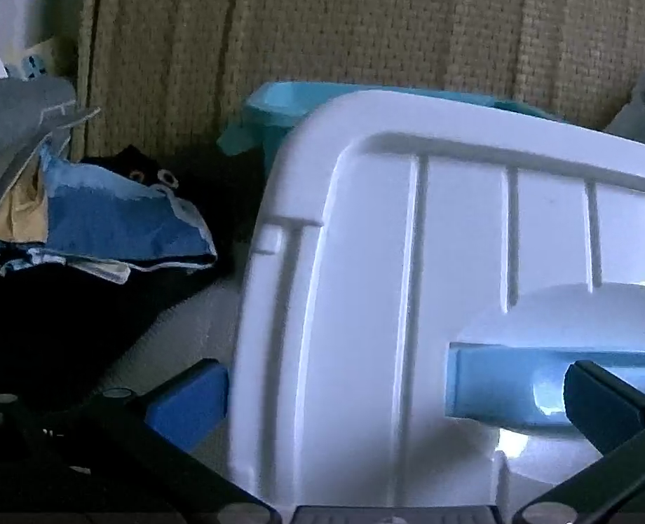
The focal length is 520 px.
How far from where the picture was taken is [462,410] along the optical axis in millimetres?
150

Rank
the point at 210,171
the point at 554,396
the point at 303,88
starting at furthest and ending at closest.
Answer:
the point at 210,171 > the point at 303,88 > the point at 554,396

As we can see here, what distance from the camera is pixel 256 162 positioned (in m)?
0.584

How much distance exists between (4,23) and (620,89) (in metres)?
0.813

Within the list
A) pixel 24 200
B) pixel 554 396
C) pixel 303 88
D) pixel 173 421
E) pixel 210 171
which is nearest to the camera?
pixel 173 421

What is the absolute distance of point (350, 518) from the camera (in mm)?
63

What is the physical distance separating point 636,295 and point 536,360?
4.7cm

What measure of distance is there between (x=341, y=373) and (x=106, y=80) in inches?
21.18

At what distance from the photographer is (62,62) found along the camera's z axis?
1.952 feet

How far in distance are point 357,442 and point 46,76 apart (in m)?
0.586

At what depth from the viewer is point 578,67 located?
21.71 inches

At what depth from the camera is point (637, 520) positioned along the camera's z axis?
5.3 centimetres

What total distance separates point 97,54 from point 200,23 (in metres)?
0.131

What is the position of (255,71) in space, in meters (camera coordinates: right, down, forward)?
(-0.077, -0.206, 0.546)

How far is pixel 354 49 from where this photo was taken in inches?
21.23

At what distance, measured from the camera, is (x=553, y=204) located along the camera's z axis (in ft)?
0.555

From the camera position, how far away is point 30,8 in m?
0.572

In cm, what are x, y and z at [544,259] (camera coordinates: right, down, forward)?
(7.3, 0.0, 16.3)

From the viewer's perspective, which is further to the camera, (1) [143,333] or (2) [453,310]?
(1) [143,333]

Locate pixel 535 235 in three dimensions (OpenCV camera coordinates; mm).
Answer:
(71, -9, 166)

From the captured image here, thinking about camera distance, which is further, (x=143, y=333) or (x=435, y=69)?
(x=435, y=69)

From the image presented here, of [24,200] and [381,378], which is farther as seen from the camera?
[24,200]

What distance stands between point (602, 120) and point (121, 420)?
0.644 m
